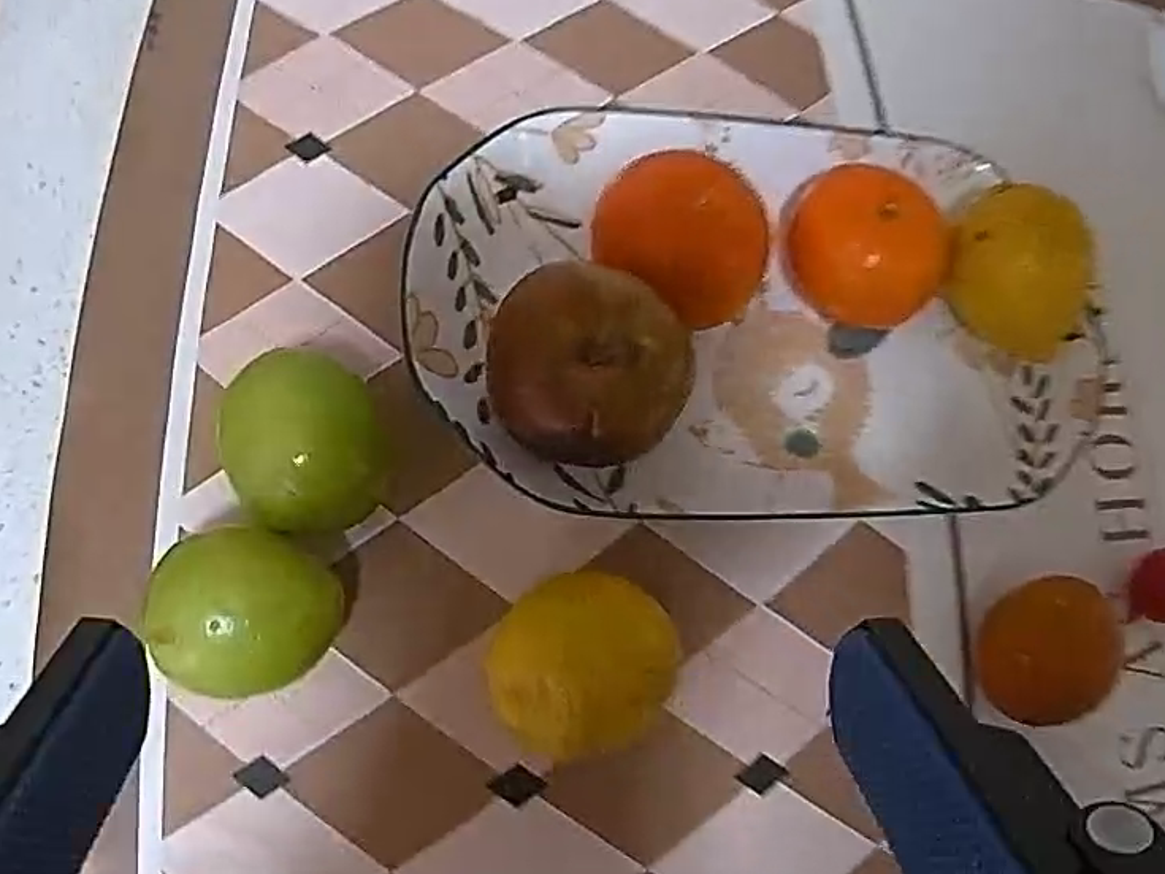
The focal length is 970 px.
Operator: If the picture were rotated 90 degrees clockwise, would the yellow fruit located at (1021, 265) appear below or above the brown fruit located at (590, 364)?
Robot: below
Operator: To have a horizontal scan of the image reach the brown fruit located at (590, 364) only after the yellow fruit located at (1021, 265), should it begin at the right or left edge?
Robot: right
